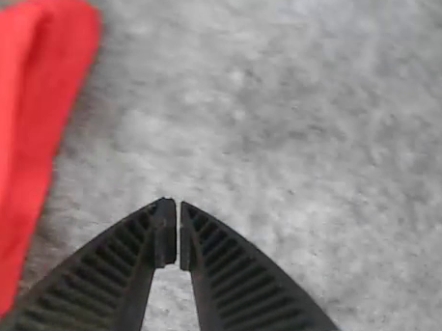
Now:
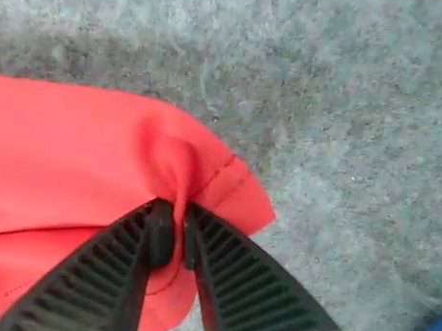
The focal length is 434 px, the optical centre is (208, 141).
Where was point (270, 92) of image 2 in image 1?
[436, 146]
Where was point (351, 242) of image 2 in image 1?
out of view
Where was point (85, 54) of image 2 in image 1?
[259, 80]
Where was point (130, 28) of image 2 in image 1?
[314, 61]
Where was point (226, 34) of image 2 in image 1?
[411, 82]
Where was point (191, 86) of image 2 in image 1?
[358, 128]
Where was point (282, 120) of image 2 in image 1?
[439, 175]
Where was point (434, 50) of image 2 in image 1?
out of view
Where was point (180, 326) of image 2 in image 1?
out of view
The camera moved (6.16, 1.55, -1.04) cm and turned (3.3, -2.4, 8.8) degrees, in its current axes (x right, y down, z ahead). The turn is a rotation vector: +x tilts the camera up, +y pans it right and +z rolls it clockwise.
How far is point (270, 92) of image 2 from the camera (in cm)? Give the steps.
Match in image 1: (436, 146)
Lens distortion: small
Corrected for the turn = (436, 146) rotated by (-3.3, 2.4, -8.8) degrees = (460, 134)
Disparity in x = 460 − 270 = 190 px
Pixels from centre = 460 − 208 = 252 px
Depth = (focal length × move right − pixels from centre × move ahead) / disparity = (434 × 6.16 − 252 × (-1.04)) / 190 = (2673.44 − (-262.08)) / 190 = 2935.52 / 190 = 15.5 cm
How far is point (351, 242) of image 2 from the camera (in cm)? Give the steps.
Match in image 1: out of view, so can't triangulate
Depth ≈ 17.8 cm
